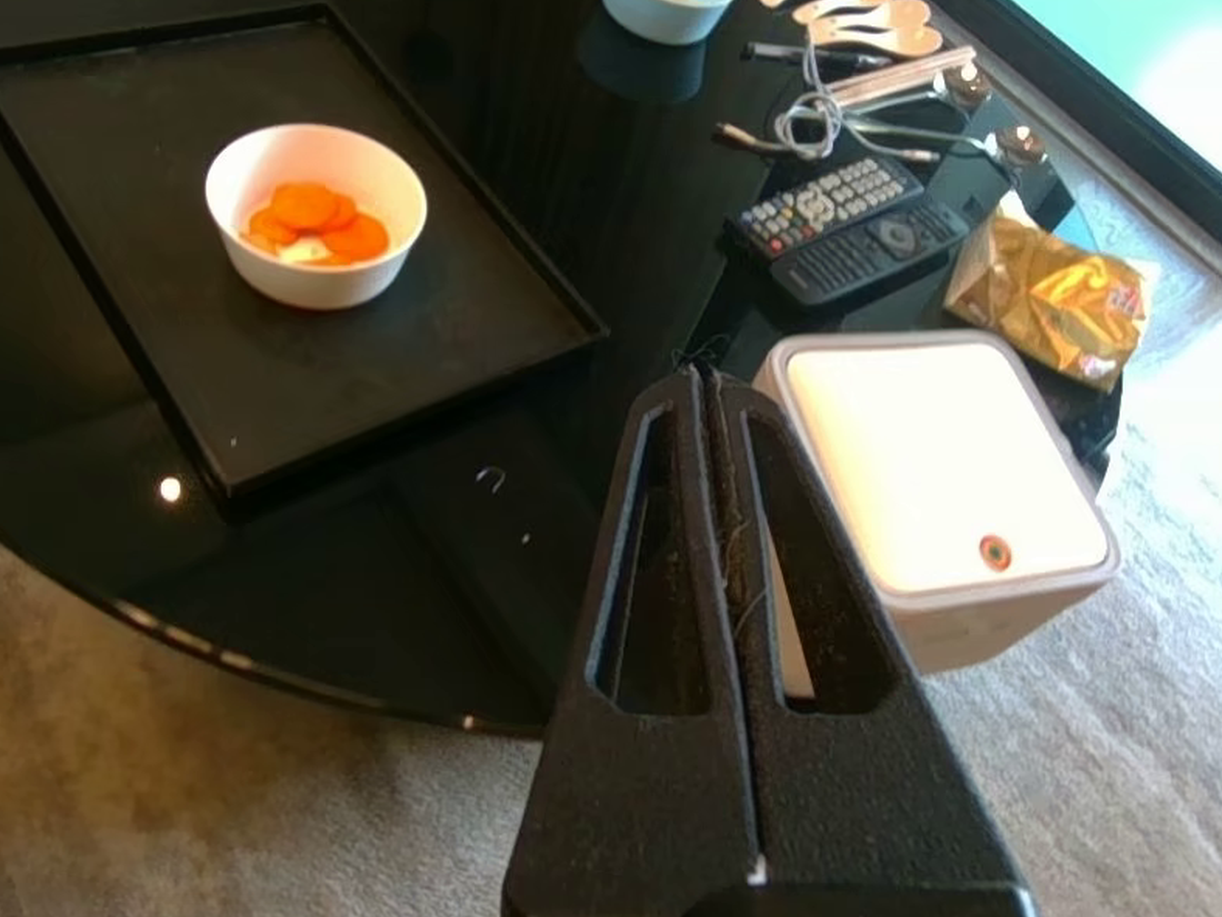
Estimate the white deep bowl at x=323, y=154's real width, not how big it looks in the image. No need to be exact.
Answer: approx. 0.12 m
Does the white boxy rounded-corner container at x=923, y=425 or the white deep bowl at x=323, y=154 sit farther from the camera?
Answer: the white deep bowl
